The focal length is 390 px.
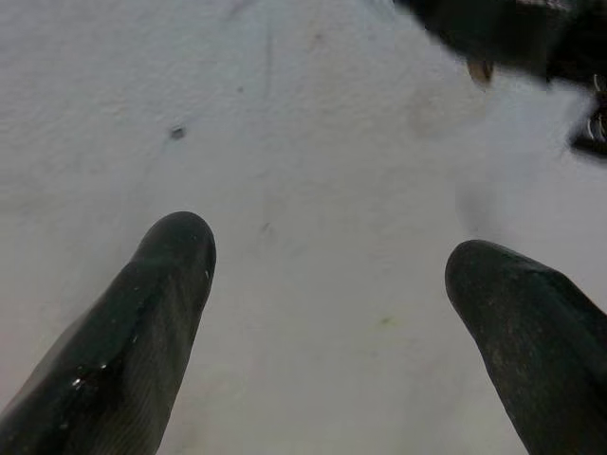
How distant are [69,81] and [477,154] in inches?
10.18

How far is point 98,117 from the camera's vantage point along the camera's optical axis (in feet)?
0.674

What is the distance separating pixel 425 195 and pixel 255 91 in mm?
144

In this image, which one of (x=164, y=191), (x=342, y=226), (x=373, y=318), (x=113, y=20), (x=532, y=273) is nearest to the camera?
(x=532, y=273)

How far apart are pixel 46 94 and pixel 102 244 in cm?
9.2

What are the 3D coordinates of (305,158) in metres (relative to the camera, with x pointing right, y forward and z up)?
(0.000, 0.247, 0.044)

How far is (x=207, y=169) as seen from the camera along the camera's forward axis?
23.5 cm

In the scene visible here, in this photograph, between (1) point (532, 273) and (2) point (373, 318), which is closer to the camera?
(1) point (532, 273)

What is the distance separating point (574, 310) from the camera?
0.066 meters

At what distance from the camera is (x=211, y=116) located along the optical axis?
220 millimetres

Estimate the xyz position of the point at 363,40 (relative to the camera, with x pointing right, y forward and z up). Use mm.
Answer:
(33, 219, 108)

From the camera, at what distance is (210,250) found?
0.325ft

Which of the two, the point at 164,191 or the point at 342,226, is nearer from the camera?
the point at 164,191

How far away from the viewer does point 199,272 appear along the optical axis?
0.090m

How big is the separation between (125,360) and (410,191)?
0.248 metres

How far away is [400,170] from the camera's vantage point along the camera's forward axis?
0.878 ft

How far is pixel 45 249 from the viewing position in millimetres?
235

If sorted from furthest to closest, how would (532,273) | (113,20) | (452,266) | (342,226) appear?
(342,226)
(113,20)
(452,266)
(532,273)

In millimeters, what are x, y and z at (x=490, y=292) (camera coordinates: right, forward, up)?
(41, 84, -14)

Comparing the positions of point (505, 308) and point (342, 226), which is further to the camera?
point (342, 226)

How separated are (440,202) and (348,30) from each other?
141 millimetres

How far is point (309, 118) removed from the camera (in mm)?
234

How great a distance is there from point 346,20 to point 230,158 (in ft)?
0.337
